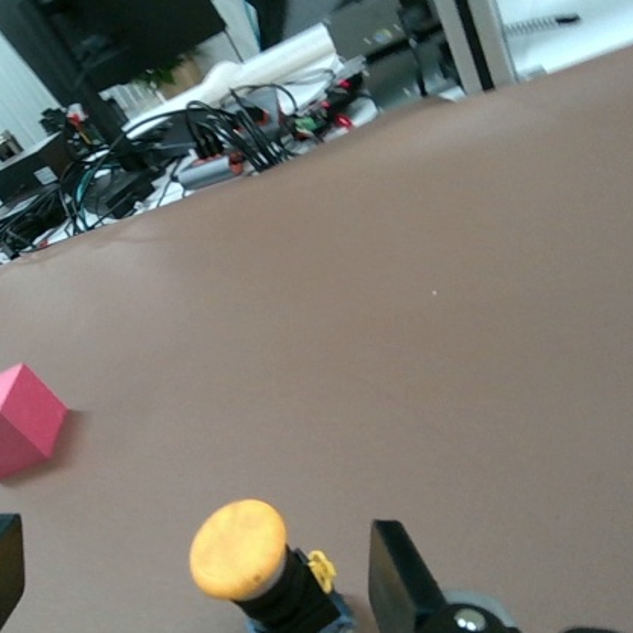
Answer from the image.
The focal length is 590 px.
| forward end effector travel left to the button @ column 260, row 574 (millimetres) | 26 |
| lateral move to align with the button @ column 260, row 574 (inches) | 0.7 to the right |
